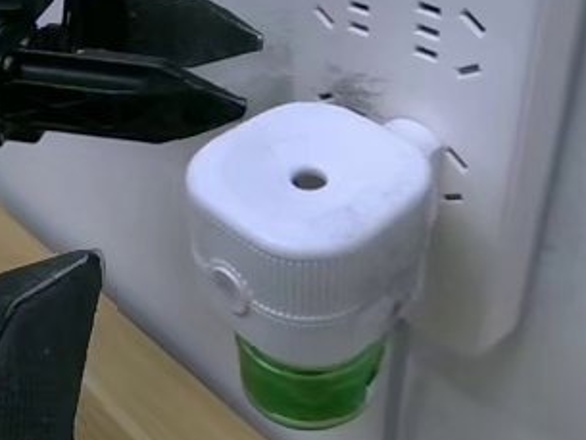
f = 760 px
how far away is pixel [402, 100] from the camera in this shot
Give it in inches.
About 7.9 inches
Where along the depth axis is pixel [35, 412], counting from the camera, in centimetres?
About 7.9 centimetres
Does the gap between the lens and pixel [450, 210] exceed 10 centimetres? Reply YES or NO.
YES
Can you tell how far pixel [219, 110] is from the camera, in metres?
About 0.230 metres
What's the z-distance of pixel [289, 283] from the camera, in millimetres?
About 169 millimetres
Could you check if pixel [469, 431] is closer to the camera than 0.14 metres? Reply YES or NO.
NO
